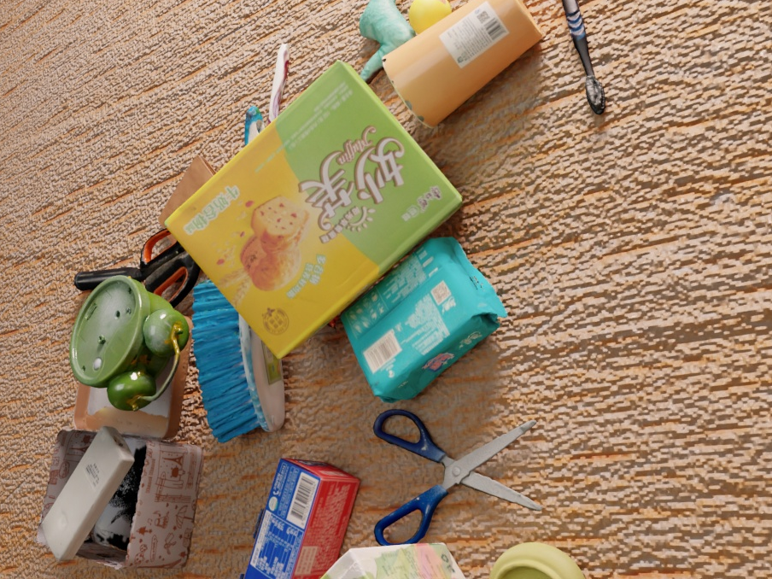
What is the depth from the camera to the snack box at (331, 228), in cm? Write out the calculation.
Opposite edges: (219, 290), (405, 128)
Real size parallel to the image plane ≈ 21.2 cm
Size in the image = √((405 − 219)² + (290 − 128)²) = 247 px
Focal length ≈ 780 px
Distance = focal length × real size / size in the image = 780 × 21.2 / 247 = 66.9 cm
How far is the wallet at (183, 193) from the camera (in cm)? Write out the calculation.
Opposite edges: (212, 166), (159, 220)
Real size parallel to the image plane ≈ 8.8 cm
Size in the image = √((212 − 159)² + (220 − 166)²) = 76 px
Distance = focal length × real size / size in the image = 780 × 8.8 / 76 = 90.3 cm
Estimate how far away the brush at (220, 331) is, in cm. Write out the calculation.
Opposite edges: (249, 107), (275, 431)
Real size parallel to the image plane ≈ 31.4 cm
Size in the image = √((275 − 249)² + (431 − 107)²) = 325 px
Distance = focal length × real size / size in the image = 780 × 31.4 / 325 = 75.4 cm
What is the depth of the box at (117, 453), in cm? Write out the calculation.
Opposite edges: (187, 344), (155, 566)
Real size parallel to the image plane ≈ 24.5 cm
Size in the image = √((187 − 155)² + (566 − 344)²) = 224 px
Distance = focal length × real size / size in the image = 780 × 24.5 / 224 = 85.3 cm
